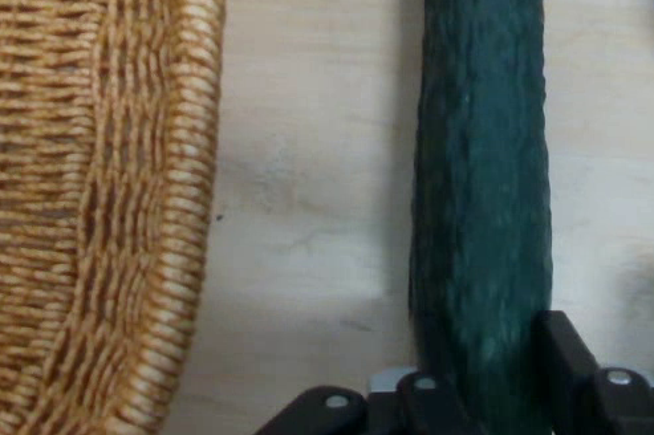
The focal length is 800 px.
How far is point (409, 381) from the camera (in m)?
0.150
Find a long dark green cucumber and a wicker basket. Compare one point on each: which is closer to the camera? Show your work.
Long dark green cucumber: at (480, 149), depth ≈ 19.3 cm
Wicker basket: at (56, 214), depth ≈ 22.0 cm
Depths: 19.3 < 22.0
Closer to the camera: long dark green cucumber
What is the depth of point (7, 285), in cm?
21.6
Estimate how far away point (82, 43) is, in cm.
22.9
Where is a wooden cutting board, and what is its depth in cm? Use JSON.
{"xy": [308, 214], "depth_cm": 22.0}
